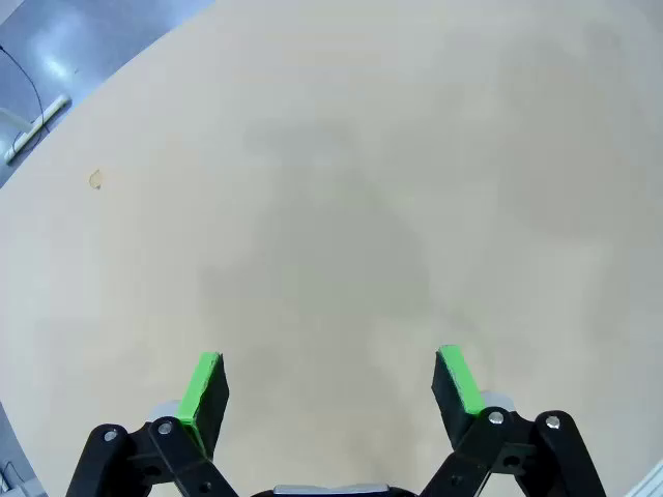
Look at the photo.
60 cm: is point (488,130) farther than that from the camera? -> no
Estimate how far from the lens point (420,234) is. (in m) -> 0.251 m
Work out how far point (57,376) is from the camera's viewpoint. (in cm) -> 27.2 cm
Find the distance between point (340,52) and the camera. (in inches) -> 10.8 in
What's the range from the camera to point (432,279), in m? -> 0.247 m
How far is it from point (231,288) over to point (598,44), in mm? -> 399 mm
